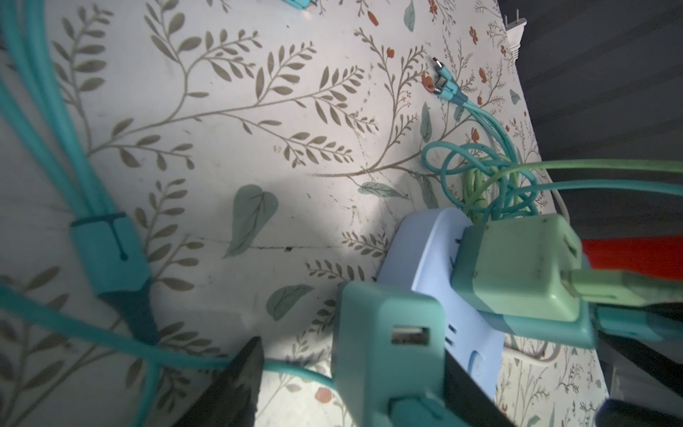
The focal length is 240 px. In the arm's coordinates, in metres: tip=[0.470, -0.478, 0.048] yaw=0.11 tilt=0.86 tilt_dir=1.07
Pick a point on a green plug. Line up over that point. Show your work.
Green plug: pixel (518, 269)
Spot straight below the gripper: (339, 351)
Offset right in the image ≈ 0.069 m
Offset up in the image ≈ 0.029 m
Image right, in the arm's axes = (cos(yaw), sin(yaw)) = (cos(0.11), sin(0.11)) = (0.994, 0.110)
Image up, in the arm's axes = (-sin(yaw), cos(yaw)) = (-0.110, 0.994)
Move = offset right · image right + offset up · image up = 0.069 · (0.994, 0.110) + 0.029 · (-0.110, 0.994) = (0.065, 0.036) m
New position = tip + move = (0.470, -0.478) + (0.065, 0.036) = (0.535, -0.442) m
Distance to move = √(0.065² + 0.036²) = 0.074 m
Already lined up (within 0.02 m)? 0.074 ≥ 0.02, so no
